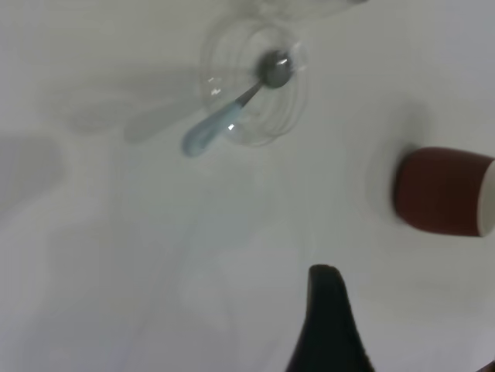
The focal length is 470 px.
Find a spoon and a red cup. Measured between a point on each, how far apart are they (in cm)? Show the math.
Spoon: at (275, 69), depth ≈ 35.3 cm
Red cup: at (444, 195), depth ≈ 45.8 cm
Offset in the image plane ≈ 19.2 cm
Depth offset = 45.8 - 35.3 = 10.5 cm
Straight-line distance = √(offset in the image plane² + depth offset²) = √(19.2² + 10.5²) = 21.9 cm
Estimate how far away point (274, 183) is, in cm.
37.0
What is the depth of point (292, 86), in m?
0.370
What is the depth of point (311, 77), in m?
0.385
